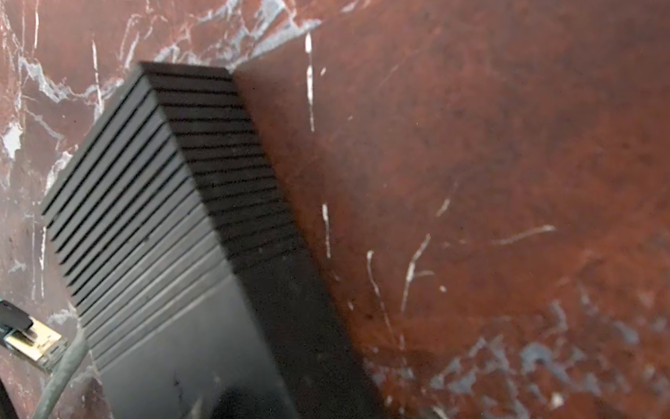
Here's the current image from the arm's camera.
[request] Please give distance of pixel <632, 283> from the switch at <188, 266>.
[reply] Roughly 8.2cm.
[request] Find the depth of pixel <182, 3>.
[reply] It's about 12.6cm away.
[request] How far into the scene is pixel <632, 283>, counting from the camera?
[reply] Somewhere near 7.8cm.
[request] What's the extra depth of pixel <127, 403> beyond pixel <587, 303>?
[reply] 3.4cm.
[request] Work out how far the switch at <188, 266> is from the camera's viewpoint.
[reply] I'd say 9.8cm.
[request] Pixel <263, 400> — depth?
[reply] About 9.1cm from the camera.
